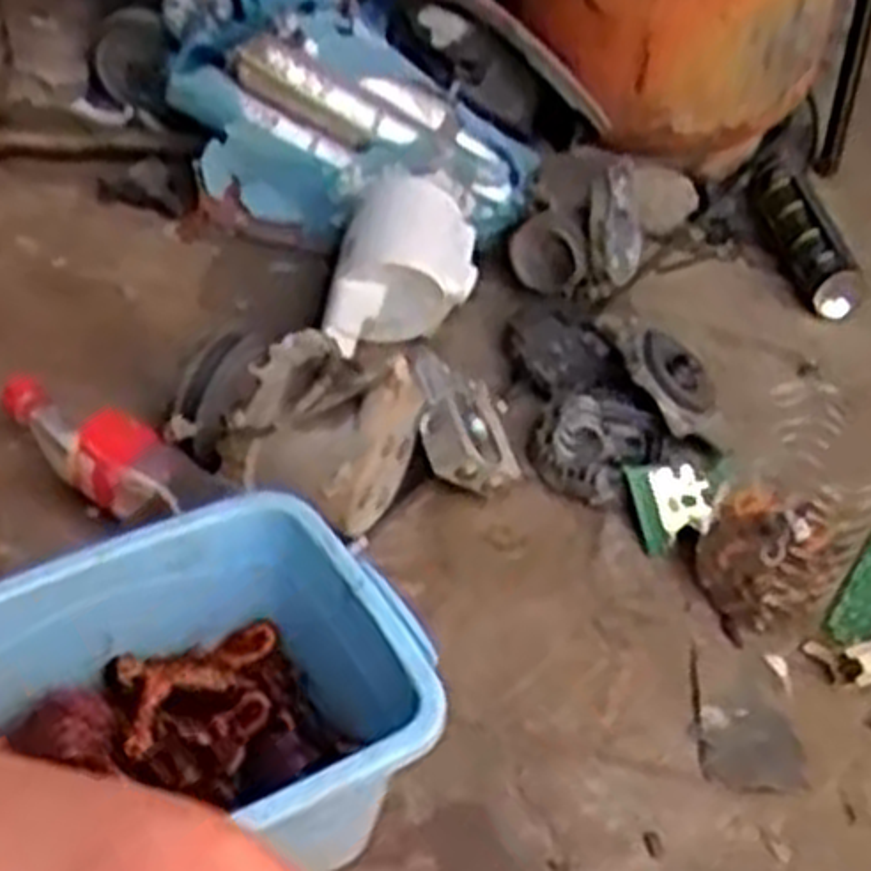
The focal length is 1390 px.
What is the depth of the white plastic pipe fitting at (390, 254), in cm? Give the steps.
Edges: (398, 173), (398, 343)
True size ≈ 14.0 cm
Size in the image = 343 - 173 = 170 px
Distance = focal length · true size / size in the image = 1390 · 14.0 / 170 = 114.5 cm
